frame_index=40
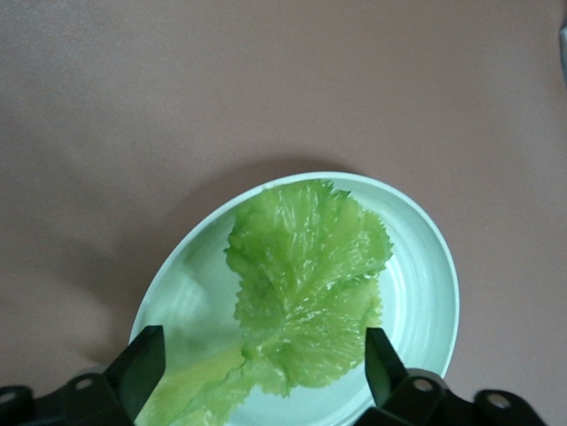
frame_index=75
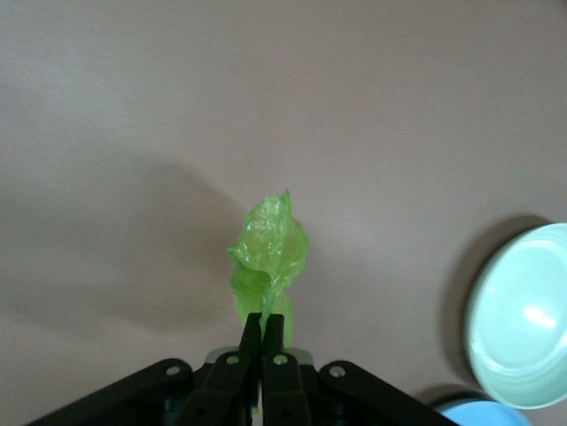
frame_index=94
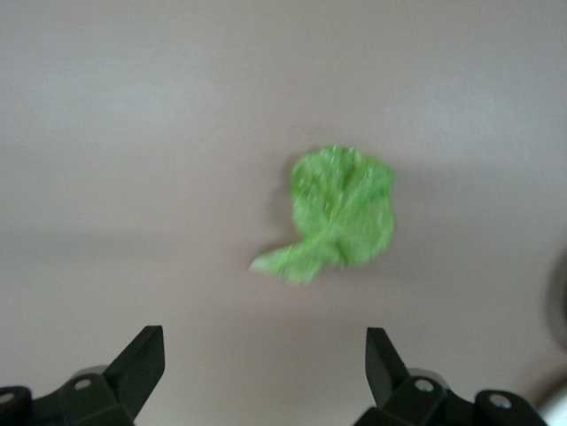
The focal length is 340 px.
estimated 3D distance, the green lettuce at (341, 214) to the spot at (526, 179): 21.2 cm.
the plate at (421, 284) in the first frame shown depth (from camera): 22.4 cm.
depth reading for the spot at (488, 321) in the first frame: 27.3 cm.
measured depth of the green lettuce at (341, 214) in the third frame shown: 35.6 cm.
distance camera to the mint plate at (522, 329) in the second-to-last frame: 36.7 cm.
